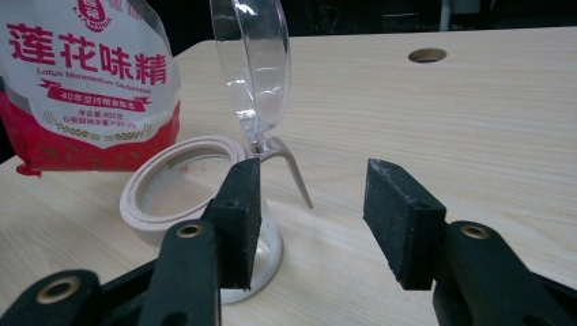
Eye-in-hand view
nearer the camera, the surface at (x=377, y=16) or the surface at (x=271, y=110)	the surface at (x=271, y=110)
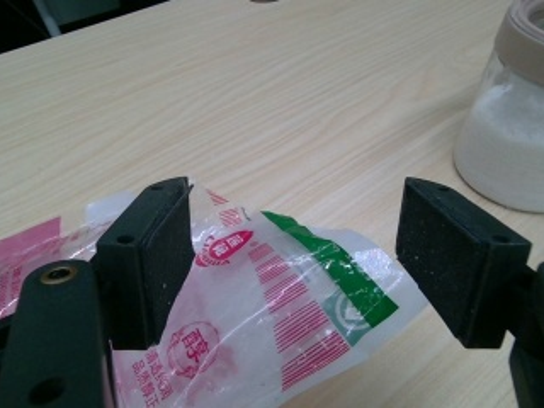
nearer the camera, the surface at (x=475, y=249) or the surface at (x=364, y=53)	the surface at (x=475, y=249)
